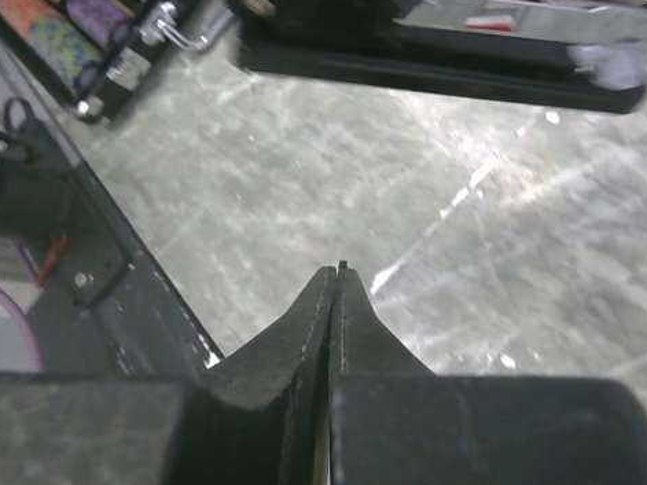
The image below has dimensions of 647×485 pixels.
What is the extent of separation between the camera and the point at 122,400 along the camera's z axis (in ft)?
0.112

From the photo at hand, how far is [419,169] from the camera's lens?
33.6 cm

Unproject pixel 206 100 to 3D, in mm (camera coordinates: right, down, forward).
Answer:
(-91, -111, 425)

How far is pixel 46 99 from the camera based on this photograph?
507 millimetres

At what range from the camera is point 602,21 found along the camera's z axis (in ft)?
0.481

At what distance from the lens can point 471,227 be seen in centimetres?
31.5

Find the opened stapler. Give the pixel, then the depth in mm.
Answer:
(458, 17), 143 mm

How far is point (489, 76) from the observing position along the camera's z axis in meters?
0.158

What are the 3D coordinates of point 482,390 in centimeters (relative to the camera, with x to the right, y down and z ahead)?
(1.0, 0.9, 3.3)

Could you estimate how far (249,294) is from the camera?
37.5 cm

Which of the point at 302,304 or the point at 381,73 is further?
the point at 381,73

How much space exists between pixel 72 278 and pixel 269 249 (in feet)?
0.580

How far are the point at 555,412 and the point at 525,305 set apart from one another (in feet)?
0.922

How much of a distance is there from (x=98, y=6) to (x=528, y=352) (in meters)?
0.409

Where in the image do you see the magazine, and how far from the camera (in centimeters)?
(510, 3), 13.9 centimeters

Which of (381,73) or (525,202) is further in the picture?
(525,202)

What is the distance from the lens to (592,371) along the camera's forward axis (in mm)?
274

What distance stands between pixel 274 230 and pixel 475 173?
0.141 meters

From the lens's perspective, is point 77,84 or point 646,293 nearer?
point 646,293
